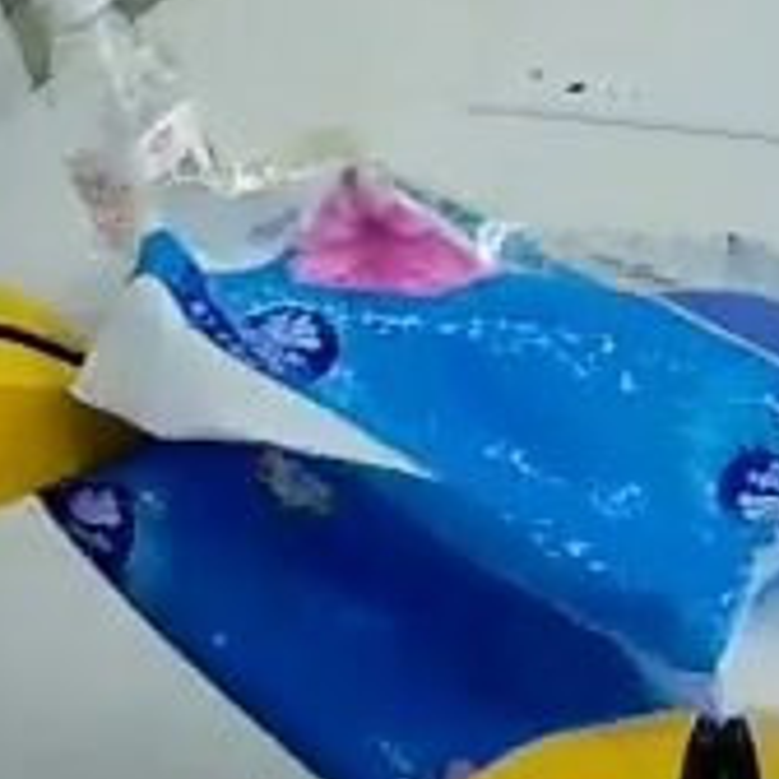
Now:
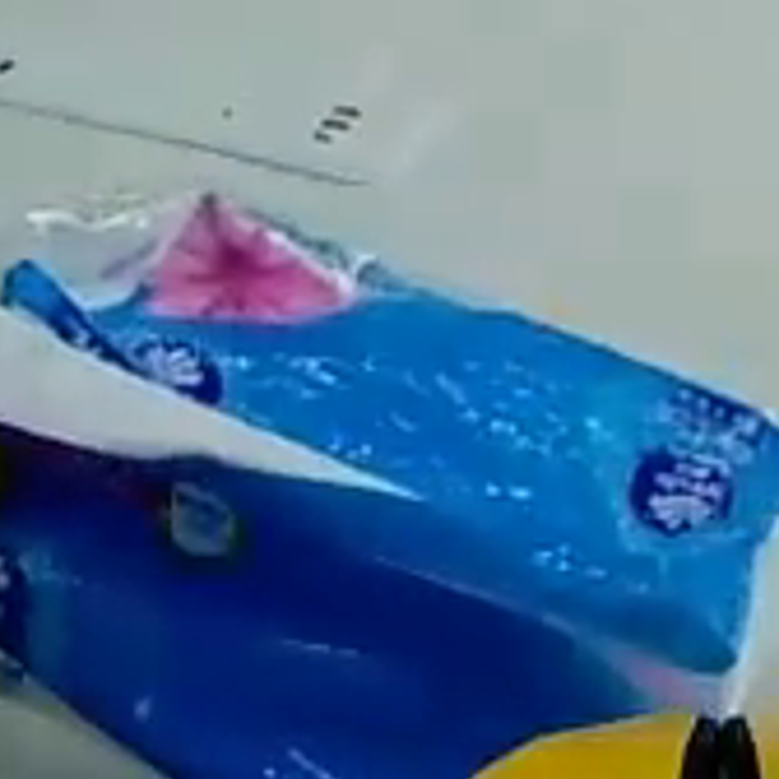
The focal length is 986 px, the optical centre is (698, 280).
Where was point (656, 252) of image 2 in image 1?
out of view
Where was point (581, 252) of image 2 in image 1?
out of view
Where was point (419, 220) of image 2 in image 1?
out of view
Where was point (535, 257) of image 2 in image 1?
out of view
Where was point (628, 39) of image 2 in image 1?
out of view
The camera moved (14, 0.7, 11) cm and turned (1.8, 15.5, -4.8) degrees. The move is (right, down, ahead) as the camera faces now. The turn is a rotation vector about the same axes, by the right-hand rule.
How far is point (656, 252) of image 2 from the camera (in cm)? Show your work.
Match in image 1: out of view, so can't triangulate
Estimated depth: about 33.8 cm
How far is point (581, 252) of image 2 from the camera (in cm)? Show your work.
Match in image 1: out of view, so can't triangulate
Estimated depth: about 33.3 cm
